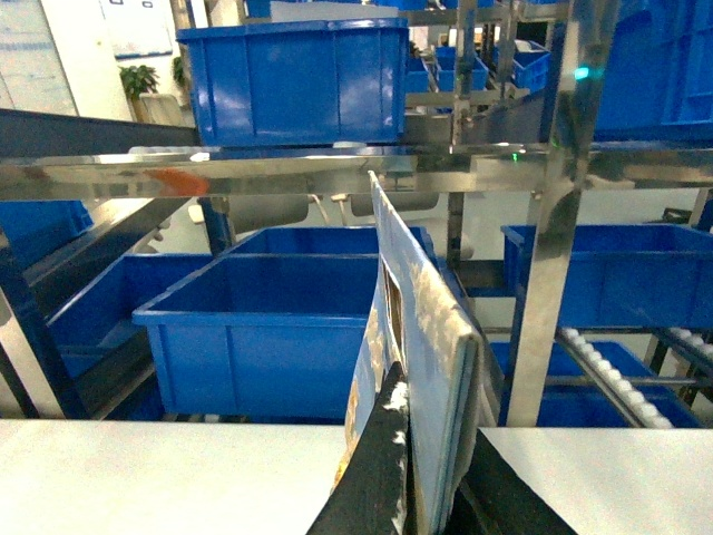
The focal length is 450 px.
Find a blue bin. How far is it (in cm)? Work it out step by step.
Location: (318, 83)
Edge pixels: (194, 88), (404, 79)
Span in pixels = sqrt((404 - 194)**2 + (88 - 79)**2) = 210 px
Actual span ~ 32.1 cm
Distance from the camera = focal length * actual span / span in pixels = 450 * 32.1 / 210 = 68.8 cm
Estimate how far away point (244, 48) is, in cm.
66.2
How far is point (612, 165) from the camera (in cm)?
40.6
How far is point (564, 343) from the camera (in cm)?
96.3
